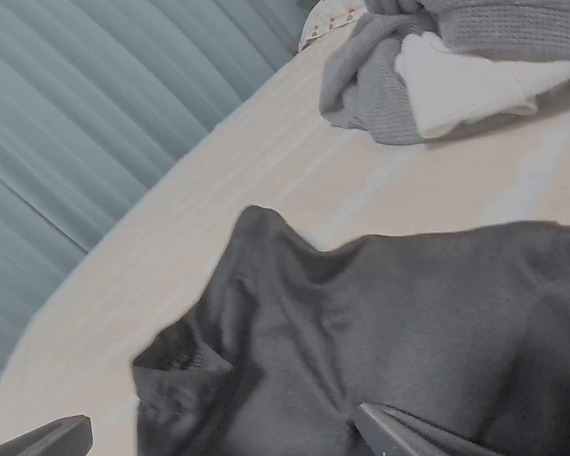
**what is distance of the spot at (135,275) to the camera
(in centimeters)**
About 34.0 cm.

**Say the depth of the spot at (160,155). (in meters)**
About 1.200 m.

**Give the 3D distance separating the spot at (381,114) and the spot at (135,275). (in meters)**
About 0.326 m.

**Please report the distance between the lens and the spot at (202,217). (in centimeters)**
About 32.2 cm.

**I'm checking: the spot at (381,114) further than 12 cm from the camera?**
Yes.

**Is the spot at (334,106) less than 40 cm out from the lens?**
Yes.

